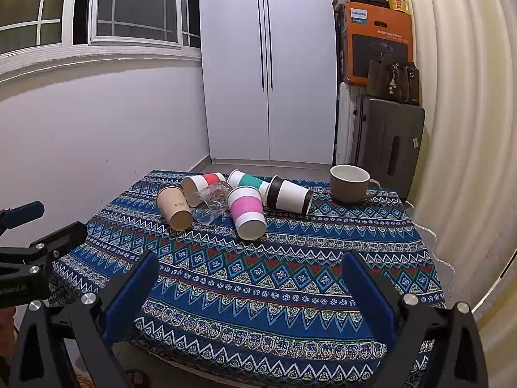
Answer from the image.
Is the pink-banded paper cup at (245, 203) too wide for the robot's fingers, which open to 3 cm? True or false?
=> true
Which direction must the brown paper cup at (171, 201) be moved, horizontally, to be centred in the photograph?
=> right
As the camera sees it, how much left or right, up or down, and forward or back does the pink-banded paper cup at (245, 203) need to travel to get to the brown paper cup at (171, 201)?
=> 15.4 cm to the left, 0.2 cm up and 2.0 cm forward
